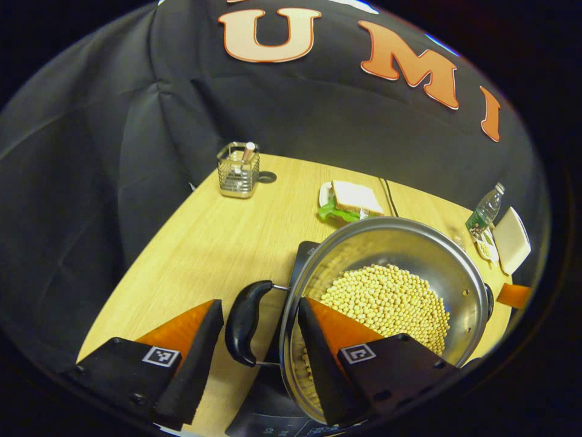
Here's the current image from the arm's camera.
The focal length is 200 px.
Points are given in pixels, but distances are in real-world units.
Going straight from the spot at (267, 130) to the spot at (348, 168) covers 29.9 centimetres.
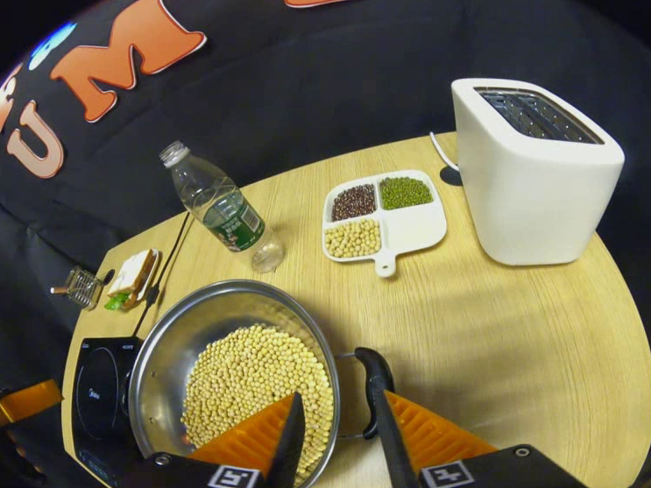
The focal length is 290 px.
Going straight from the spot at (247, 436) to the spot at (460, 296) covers 24.3 centimetres.
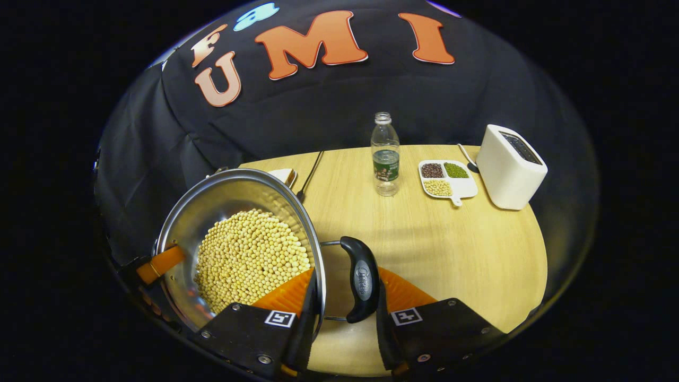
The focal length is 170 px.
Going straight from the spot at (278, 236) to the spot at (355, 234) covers 14.6 centimetres.
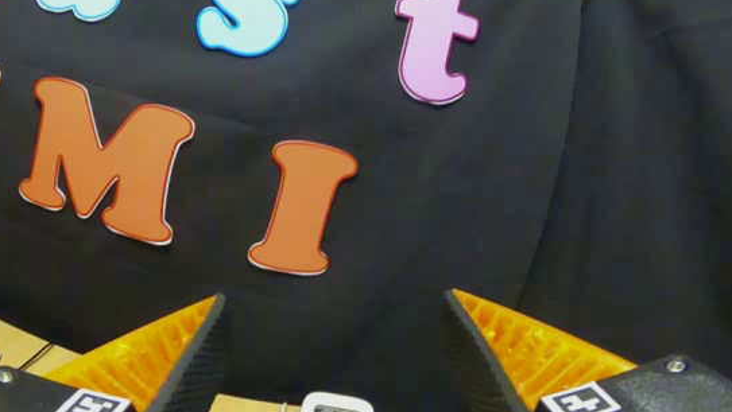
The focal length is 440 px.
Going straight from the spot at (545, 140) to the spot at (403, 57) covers 32.7 centimetres.
